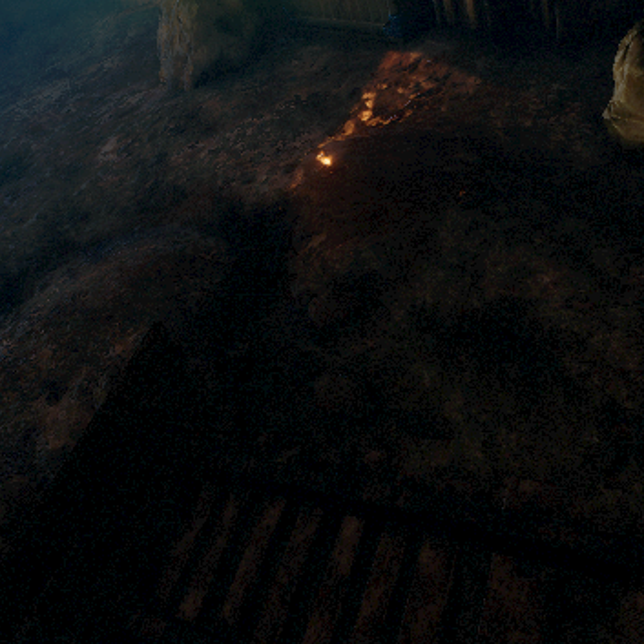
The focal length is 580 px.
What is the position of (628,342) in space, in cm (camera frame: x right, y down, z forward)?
(117, 7, 245)

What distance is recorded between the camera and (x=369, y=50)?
18.3 feet

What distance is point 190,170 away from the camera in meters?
5.16

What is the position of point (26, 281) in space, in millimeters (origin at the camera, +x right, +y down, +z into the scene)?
(-2549, -352, 4716)

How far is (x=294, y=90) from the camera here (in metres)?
5.47

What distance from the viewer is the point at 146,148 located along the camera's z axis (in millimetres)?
5772

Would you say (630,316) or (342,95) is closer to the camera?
(630,316)

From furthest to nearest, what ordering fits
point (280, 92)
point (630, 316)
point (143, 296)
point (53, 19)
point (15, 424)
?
point (53, 19)
point (280, 92)
point (143, 296)
point (15, 424)
point (630, 316)

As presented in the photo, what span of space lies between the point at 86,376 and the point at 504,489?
235cm

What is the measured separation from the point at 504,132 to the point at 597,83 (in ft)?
2.26

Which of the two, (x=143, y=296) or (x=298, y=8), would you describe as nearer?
(x=143, y=296)

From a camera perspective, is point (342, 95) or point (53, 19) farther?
point (53, 19)

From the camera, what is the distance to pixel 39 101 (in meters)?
8.58

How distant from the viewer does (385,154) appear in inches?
158

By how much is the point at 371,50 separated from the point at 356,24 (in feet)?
1.32

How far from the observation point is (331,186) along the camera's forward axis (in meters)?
3.89

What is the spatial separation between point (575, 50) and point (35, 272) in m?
4.52

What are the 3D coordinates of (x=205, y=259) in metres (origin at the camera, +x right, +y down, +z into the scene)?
(-0.82, -0.44, 3.95)

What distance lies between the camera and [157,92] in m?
7.10

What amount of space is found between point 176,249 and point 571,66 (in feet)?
9.81

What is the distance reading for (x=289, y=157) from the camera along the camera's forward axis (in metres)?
4.55

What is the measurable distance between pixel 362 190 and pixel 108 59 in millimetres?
7072

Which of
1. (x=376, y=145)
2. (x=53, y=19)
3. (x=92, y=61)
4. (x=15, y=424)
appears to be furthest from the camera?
(x=53, y=19)
